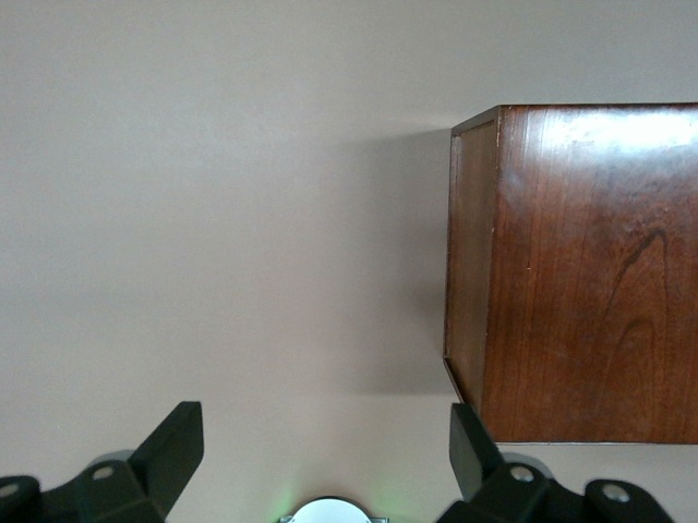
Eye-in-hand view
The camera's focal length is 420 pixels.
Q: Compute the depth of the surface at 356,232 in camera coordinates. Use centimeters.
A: 60.9
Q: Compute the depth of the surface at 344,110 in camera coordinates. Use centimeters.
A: 57.4
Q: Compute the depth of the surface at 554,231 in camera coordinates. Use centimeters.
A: 39.8
